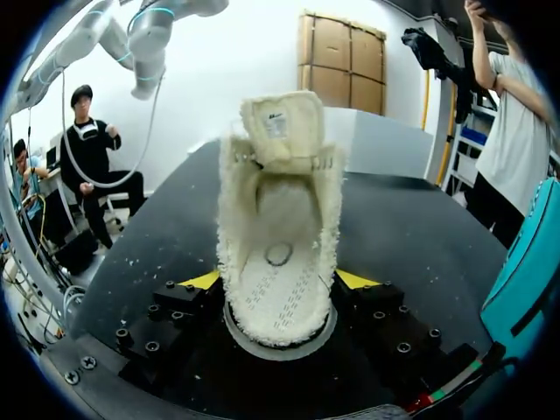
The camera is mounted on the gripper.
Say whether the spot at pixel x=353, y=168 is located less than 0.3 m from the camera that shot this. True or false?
False
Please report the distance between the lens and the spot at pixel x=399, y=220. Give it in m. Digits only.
0.229
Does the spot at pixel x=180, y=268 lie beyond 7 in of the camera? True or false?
False
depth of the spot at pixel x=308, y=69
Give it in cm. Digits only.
111.9
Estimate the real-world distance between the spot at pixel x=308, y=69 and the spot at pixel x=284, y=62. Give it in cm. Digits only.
23.3
